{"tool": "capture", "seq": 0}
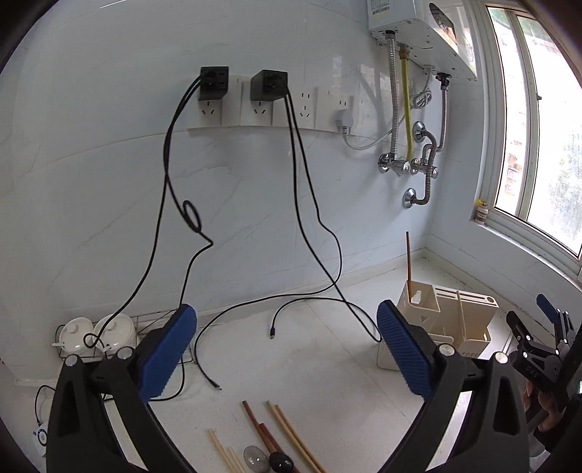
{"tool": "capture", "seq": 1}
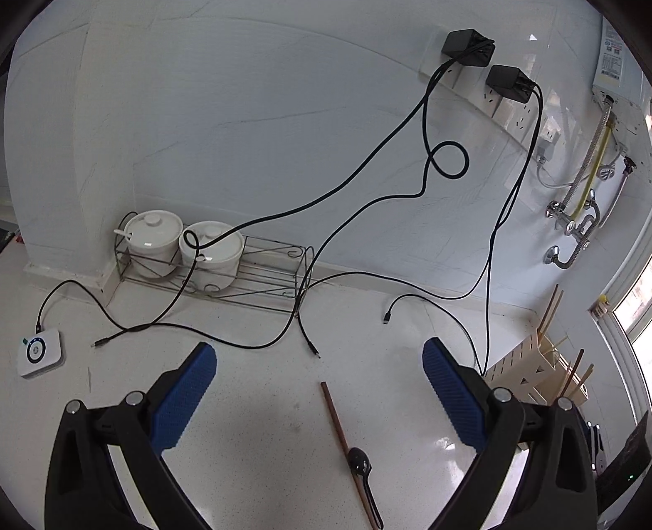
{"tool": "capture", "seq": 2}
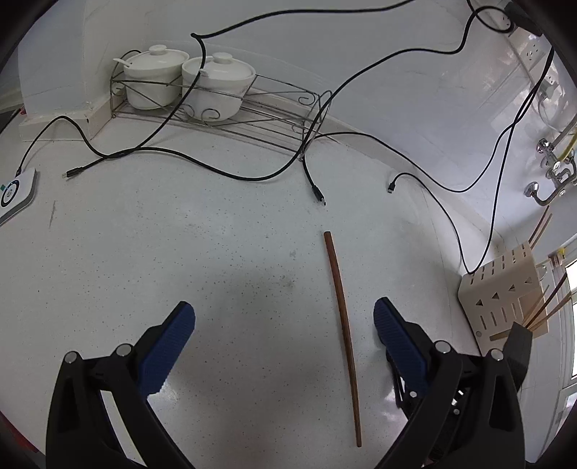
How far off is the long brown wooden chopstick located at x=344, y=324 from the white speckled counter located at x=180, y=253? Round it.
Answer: 17 centimetres.
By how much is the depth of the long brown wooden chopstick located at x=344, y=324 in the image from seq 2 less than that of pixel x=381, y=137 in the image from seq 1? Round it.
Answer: 13 centimetres.
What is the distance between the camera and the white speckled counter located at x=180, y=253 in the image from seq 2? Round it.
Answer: 19 centimetres.
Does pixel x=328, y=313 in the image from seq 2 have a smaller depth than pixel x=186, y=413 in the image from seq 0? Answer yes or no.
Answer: Yes.
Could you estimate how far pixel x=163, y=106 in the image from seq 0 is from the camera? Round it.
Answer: 26 centimetres.
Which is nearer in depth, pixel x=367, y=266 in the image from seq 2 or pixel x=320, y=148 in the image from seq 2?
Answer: Pixel x=367, y=266 in the image from seq 2.
